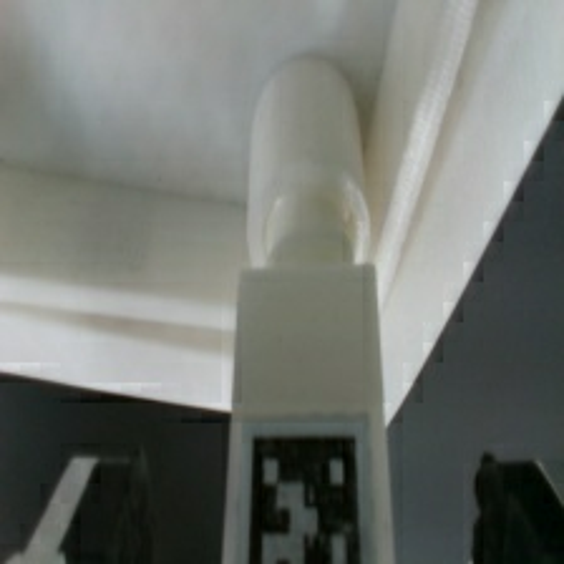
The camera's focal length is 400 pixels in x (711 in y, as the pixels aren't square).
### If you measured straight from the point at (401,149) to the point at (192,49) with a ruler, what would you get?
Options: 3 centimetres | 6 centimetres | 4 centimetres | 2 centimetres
6 centimetres

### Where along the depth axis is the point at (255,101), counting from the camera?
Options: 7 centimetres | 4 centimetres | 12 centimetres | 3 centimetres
12 centimetres

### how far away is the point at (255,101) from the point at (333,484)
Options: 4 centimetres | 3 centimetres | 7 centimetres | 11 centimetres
7 centimetres

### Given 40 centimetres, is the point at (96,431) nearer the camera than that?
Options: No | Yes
Yes

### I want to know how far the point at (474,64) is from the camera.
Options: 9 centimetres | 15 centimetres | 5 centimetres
9 centimetres

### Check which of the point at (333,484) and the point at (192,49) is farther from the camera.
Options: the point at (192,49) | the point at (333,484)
the point at (192,49)

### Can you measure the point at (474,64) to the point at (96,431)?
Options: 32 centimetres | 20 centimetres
20 centimetres

